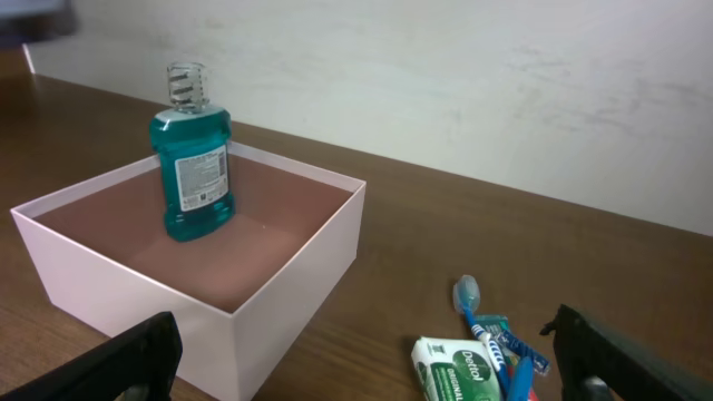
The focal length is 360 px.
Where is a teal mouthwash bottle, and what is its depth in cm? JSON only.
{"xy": [189, 128], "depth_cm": 32.4}
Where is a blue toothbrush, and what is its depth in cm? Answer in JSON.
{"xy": [466, 291], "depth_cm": 33.0}
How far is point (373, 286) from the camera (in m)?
0.35
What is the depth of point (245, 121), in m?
0.71
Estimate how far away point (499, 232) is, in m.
0.47
